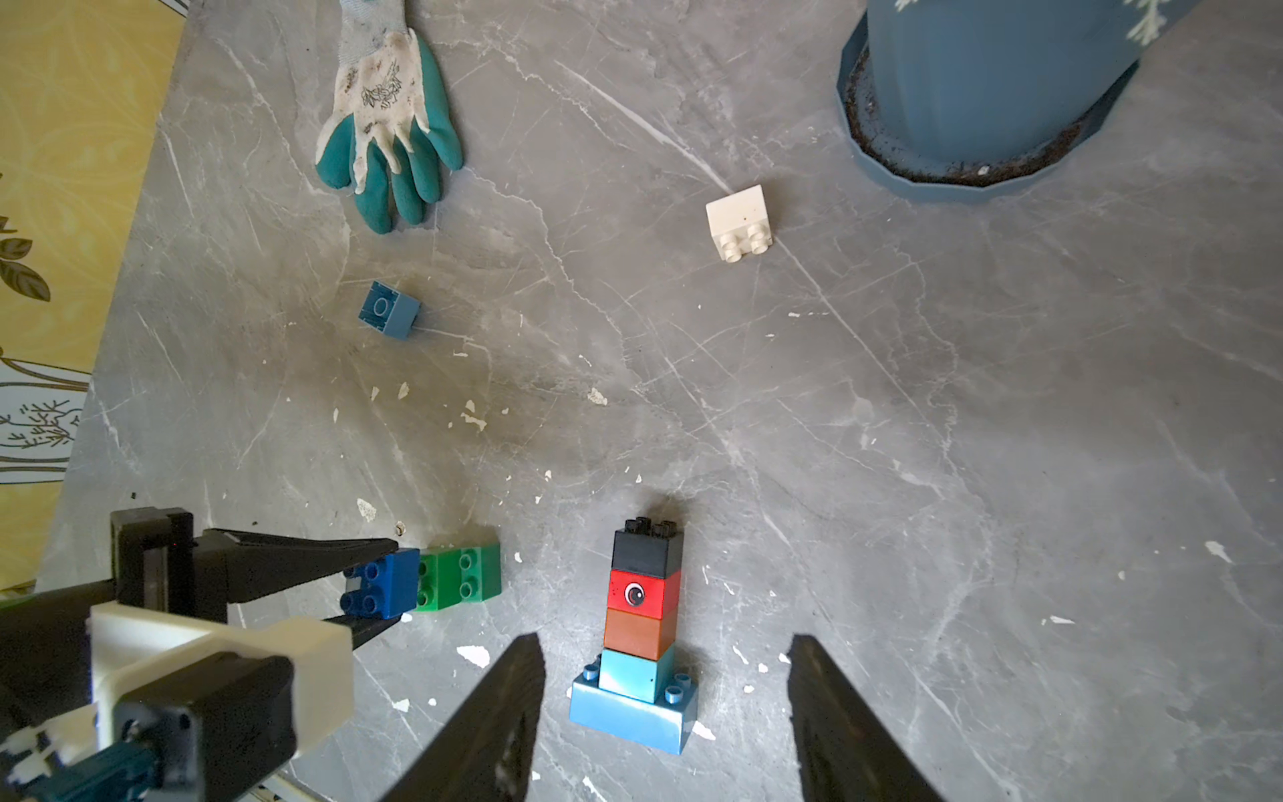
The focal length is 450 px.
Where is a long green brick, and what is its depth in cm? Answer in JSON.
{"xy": [472, 577], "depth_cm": 28.0}
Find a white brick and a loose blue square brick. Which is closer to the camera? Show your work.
White brick: pixel (738, 221), depth: about 25.3 cm
Loose blue square brick: pixel (389, 310), depth: about 34.4 cm
Depths: 25.3 < 34.4
Answer: white brick
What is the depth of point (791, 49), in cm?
29.6
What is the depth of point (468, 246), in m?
0.355
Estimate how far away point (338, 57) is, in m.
0.439
